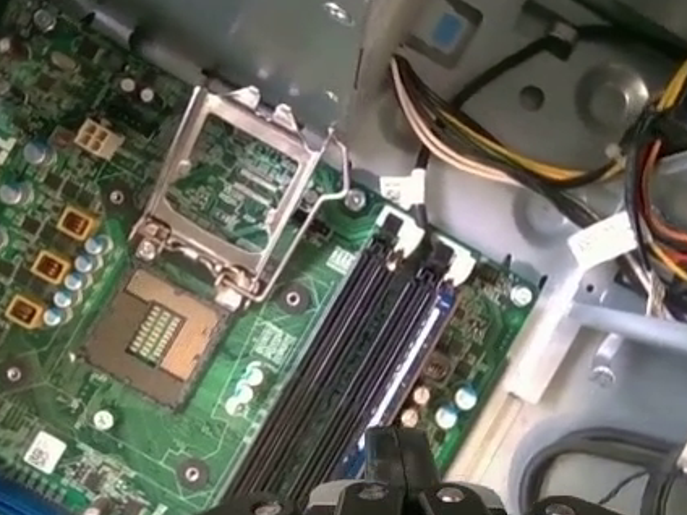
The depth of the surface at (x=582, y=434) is 0.254 m.
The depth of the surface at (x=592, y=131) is 0.253 m.
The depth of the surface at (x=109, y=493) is 0.239 m.
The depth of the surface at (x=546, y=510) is 0.110 m.
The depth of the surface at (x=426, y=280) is 0.230 m.
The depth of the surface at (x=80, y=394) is 0.238 m.
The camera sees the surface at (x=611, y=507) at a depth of 0.258 m.
